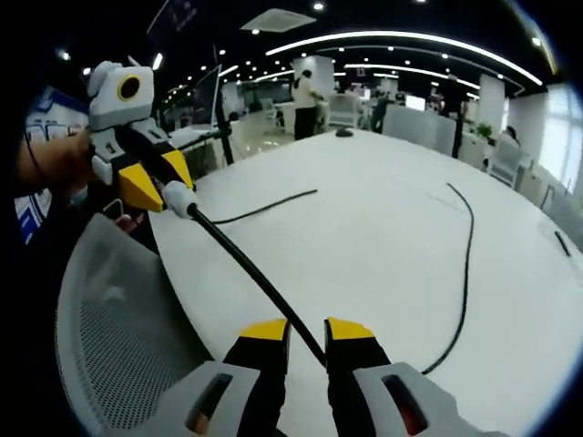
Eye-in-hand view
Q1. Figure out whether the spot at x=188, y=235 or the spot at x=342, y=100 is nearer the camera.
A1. The spot at x=188, y=235

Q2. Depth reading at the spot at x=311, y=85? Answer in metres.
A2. About 2.85 metres

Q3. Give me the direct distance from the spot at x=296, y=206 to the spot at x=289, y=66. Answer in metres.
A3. About 6.72 metres

